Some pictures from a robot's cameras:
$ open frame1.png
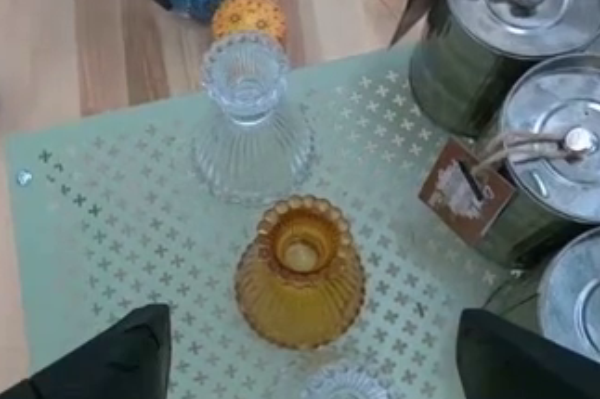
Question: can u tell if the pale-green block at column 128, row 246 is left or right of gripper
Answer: left

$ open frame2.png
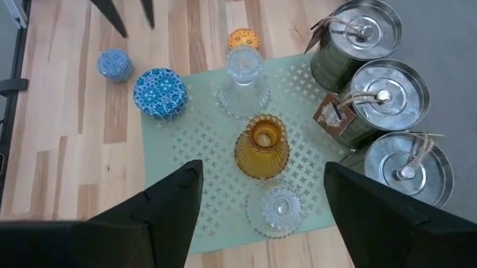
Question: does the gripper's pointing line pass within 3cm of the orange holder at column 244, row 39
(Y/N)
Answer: N

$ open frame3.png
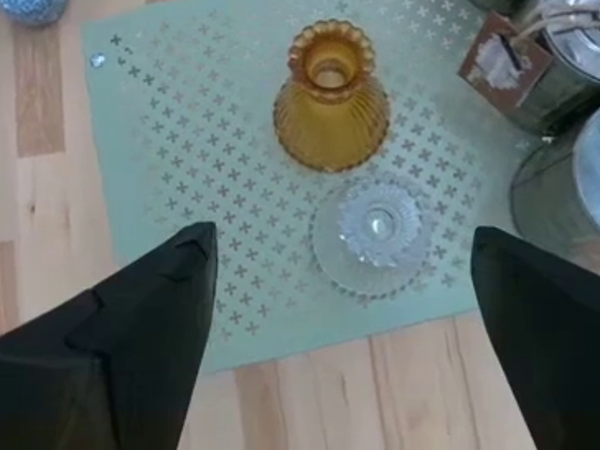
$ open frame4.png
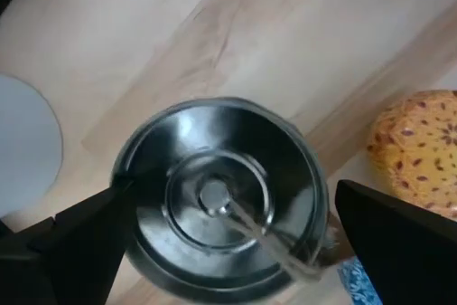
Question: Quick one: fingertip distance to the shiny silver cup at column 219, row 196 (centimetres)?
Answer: ~1.4cm

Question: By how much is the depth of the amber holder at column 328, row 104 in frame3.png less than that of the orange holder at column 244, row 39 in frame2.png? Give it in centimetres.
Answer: 25.2cm

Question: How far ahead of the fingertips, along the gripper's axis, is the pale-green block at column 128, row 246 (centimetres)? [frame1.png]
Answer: ~21.4cm

